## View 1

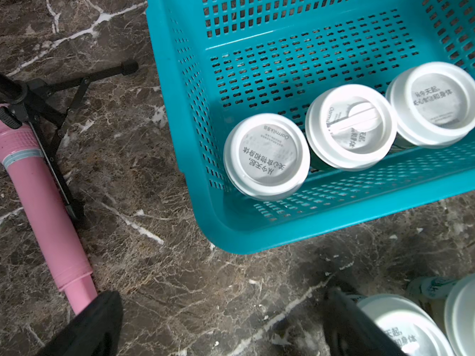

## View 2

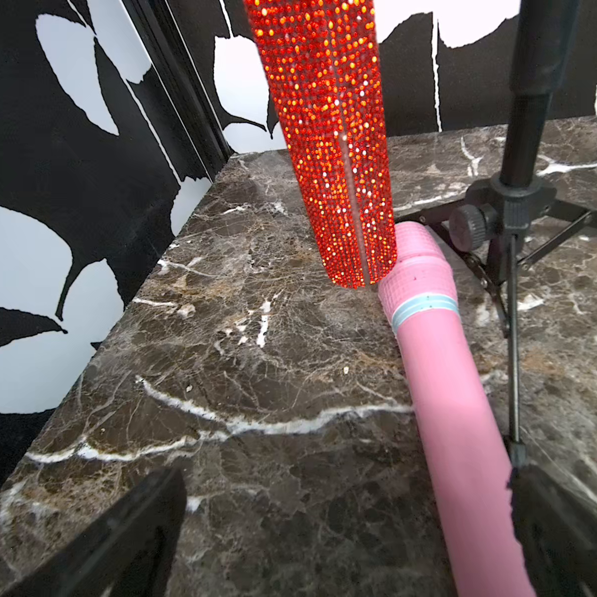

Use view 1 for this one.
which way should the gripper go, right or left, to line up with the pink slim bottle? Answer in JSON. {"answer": "left"}
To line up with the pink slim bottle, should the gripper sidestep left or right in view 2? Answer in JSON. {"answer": "right"}
